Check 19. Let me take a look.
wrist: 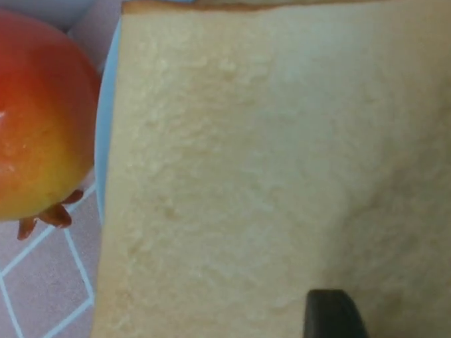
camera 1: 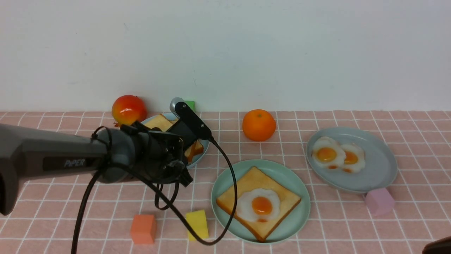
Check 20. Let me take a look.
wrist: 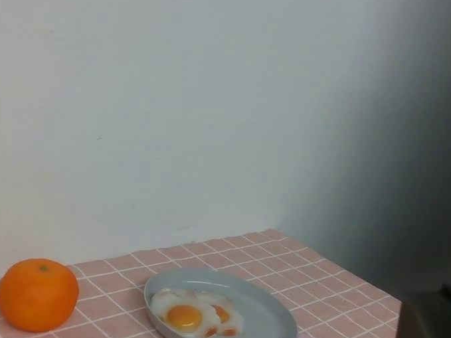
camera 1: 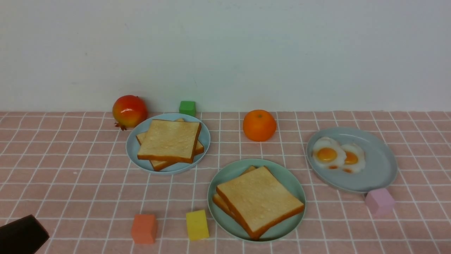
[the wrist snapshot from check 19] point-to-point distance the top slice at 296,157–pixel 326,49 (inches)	0.8
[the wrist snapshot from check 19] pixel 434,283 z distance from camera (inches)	4.2
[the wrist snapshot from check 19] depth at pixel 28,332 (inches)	10.0
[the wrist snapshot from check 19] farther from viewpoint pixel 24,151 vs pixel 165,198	pixel 24,151
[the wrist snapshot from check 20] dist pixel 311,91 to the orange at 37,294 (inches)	21.4
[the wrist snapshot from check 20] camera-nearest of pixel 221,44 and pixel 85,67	pixel 85,67
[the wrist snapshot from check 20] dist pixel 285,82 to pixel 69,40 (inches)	14.5
